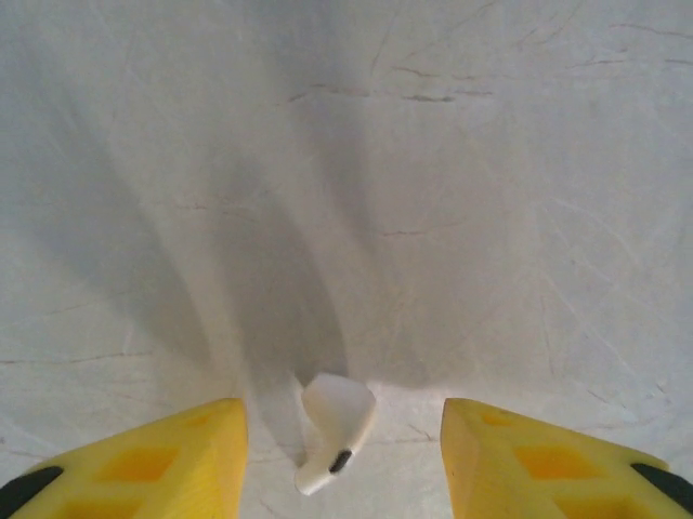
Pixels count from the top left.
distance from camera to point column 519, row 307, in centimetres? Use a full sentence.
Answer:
Point column 519, row 307 has a depth from the camera of 9.8cm.
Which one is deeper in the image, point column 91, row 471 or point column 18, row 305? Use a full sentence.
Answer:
Between point column 18, row 305 and point column 91, row 471, the greater distance from the camera belongs to point column 18, row 305.
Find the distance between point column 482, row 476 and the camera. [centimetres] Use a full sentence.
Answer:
Point column 482, row 476 is at a depth of 6.8cm.
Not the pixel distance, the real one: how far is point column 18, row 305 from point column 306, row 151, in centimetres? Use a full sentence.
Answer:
The distance of point column 18, row 305 from point column 306, row 151 is about 6.6cm.
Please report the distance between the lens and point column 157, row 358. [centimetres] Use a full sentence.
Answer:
Along the camera's viewing axis, point column 157, row 358 is 9.2cm out.
